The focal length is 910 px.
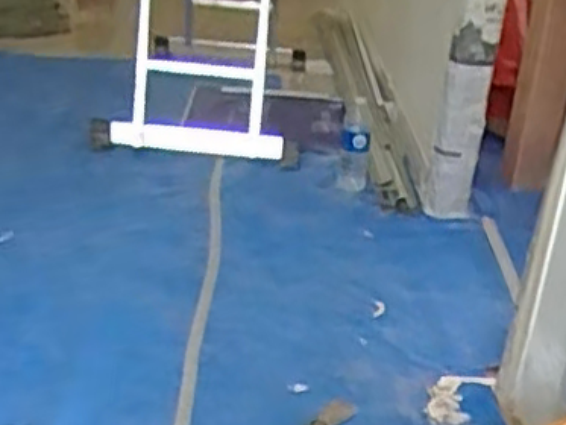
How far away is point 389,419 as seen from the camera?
1.540 meters

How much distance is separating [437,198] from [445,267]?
295mm

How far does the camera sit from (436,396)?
1.603m

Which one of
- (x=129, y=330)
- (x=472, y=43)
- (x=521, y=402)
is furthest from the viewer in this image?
(x=472, y=43)

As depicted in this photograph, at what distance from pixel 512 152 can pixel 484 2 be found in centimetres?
51.4

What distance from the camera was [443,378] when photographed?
5.429 ft

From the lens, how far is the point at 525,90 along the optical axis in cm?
248.0

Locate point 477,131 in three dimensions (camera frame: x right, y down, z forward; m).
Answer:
(0.469, -0.194, 2.195)

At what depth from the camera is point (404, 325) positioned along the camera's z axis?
1.822m

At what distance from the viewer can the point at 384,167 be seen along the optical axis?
8.683 feet

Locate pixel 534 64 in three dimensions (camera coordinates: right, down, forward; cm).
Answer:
(68.0, -39.6, 246.3)

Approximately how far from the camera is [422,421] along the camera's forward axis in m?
1.546

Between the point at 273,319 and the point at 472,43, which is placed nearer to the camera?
the point at 273,319

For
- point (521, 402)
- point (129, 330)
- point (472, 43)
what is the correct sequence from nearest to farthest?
1. point (521, 402)
2. point (129, 330)
3. point (472, 43)

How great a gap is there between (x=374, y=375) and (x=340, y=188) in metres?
0.845

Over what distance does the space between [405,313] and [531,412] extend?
439mm

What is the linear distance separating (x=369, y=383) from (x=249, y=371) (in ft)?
0.739

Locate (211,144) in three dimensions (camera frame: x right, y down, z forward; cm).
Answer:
(-20.0, -18.8, 260.2)

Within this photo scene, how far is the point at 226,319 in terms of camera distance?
1818 millimetres

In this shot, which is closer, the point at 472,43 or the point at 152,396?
the point at 152,396

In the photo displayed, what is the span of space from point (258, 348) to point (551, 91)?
4.057 ft

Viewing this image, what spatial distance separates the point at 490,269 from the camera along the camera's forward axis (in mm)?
1984
